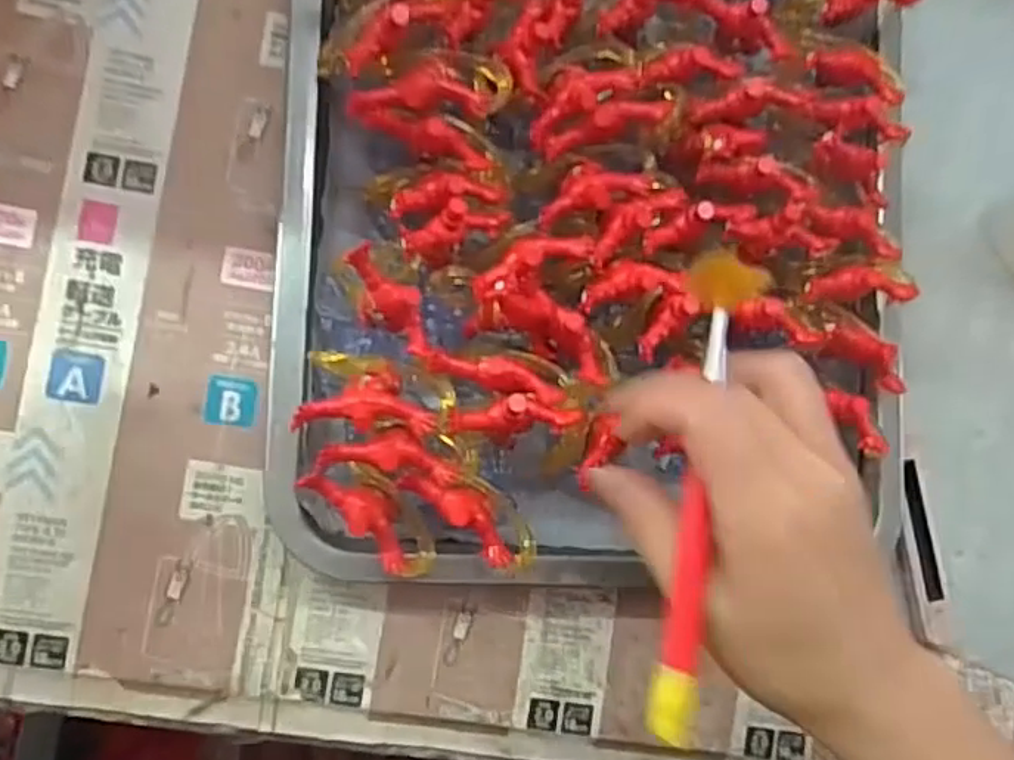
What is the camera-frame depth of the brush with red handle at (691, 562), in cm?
24.2
